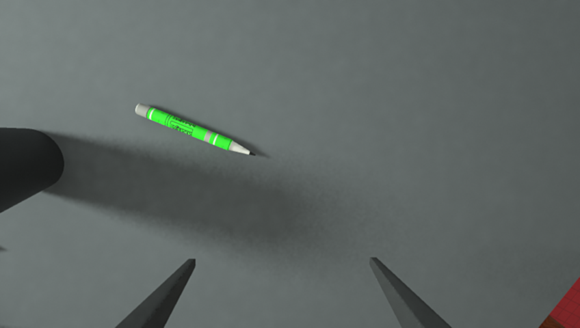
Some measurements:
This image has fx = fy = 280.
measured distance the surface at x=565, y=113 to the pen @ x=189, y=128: 34.3 centimeters
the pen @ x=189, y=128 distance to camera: 23.7 centimeters
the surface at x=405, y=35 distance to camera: 23.7 centimeters
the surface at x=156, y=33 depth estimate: 22.9 centimeters
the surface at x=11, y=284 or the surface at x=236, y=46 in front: The surface at x=236, y=46
